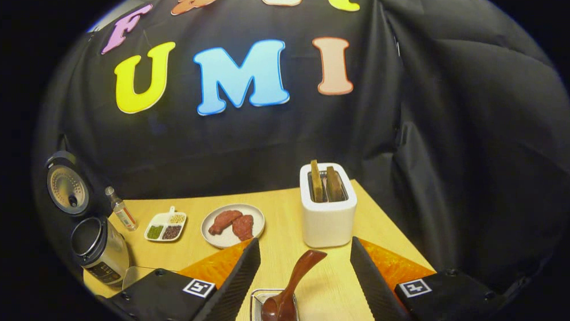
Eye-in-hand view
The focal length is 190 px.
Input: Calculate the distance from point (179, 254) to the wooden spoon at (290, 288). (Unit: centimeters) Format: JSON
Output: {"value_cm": 38.3}
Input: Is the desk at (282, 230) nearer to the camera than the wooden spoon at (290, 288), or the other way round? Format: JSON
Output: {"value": "wooden spoon"}
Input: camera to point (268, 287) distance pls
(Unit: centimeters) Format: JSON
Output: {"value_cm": 30.8}
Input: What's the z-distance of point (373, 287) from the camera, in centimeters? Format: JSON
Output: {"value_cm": 7.3}
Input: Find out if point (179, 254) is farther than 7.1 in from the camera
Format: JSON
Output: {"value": true}
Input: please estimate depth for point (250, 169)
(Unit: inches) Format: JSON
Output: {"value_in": 30.2}
